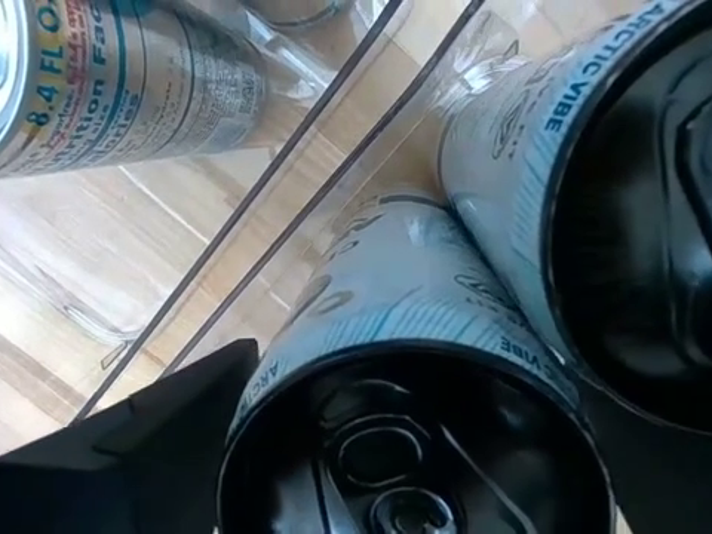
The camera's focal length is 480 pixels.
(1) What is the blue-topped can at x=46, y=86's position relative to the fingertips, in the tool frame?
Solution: 6.6 centimetres to the left, 5.6 centimetres up, 0.8 centimetres back
